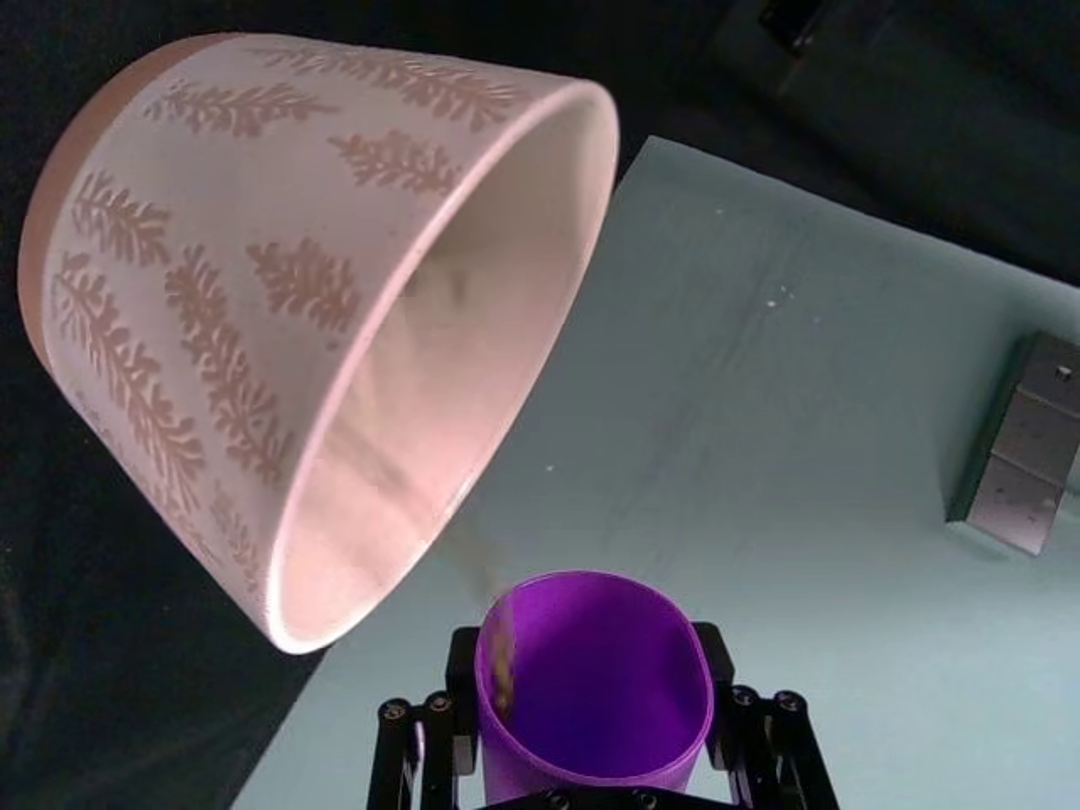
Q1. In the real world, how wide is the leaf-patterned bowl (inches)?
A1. 3.7 inches wide.

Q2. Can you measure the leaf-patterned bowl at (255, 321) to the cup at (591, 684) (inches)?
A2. About 4.7 inches, straight-line.

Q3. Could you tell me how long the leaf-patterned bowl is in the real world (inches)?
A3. It's about 5.3 inches long.

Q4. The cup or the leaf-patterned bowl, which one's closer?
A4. the leaf-patterned bowl

